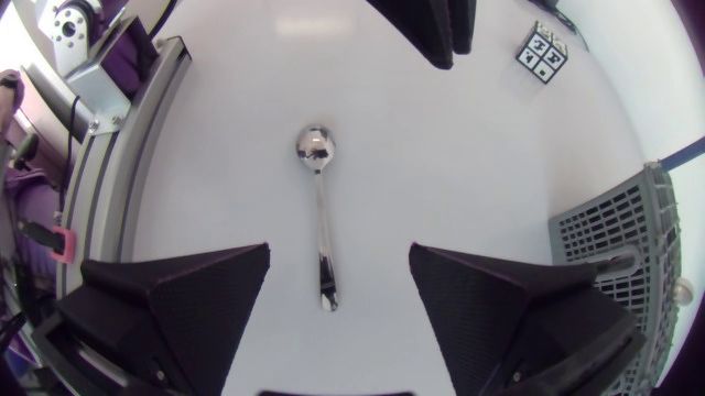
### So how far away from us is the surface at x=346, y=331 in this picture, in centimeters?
14 centimeters.

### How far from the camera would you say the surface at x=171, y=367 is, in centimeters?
4 centimeters.

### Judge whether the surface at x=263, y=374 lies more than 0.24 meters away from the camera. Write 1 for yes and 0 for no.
0

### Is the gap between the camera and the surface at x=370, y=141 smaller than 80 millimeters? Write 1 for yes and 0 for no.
0

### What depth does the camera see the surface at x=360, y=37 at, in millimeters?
239 millimeters.

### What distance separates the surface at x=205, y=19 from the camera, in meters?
0.26 meters.

